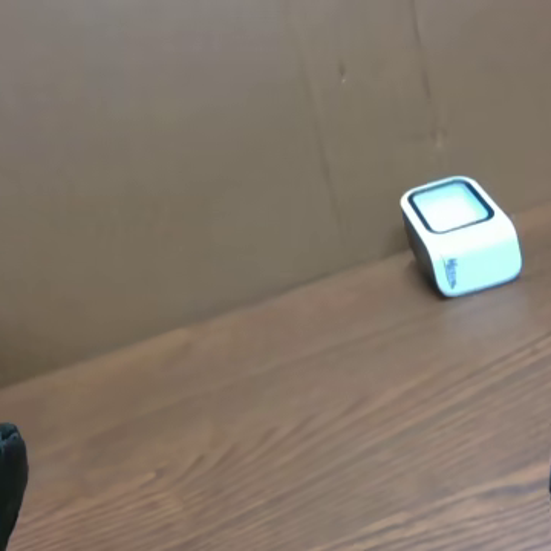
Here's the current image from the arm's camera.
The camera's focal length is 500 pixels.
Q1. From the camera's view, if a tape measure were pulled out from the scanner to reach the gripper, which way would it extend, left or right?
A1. left

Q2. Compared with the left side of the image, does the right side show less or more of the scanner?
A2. more

